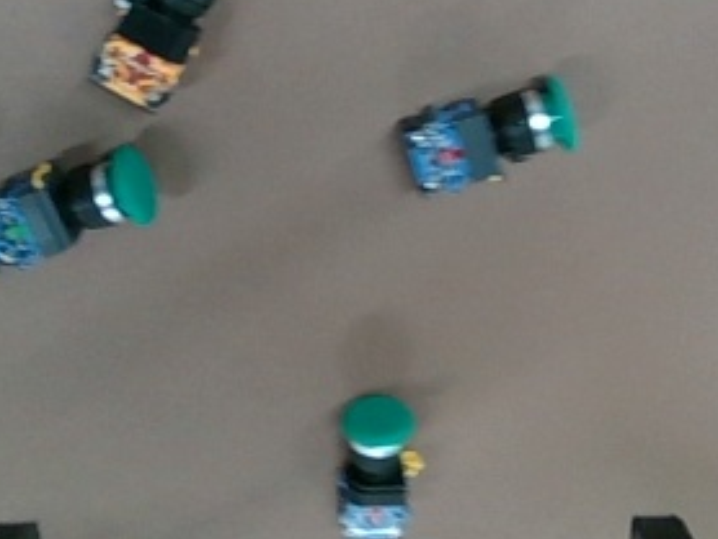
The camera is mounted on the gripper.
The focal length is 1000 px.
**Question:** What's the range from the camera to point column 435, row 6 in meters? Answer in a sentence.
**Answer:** That's 0.452 m.

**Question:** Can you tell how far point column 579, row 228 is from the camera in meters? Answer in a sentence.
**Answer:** I'd say 0.510 m.

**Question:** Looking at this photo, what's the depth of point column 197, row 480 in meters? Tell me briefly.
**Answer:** Maybe 0.564 m.

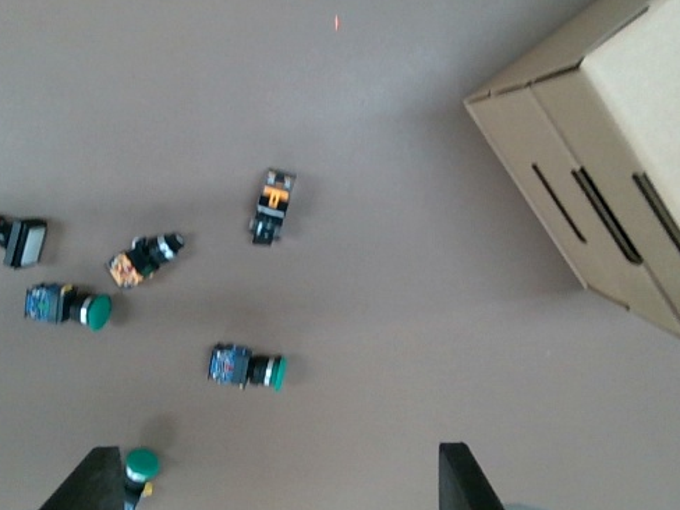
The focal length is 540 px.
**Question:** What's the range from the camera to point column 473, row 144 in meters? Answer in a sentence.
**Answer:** That's 0.554 m.

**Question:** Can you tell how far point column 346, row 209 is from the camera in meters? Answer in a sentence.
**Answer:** I'd say 0.561 m.

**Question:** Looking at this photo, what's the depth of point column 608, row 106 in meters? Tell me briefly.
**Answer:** Maybe 0.307 m.

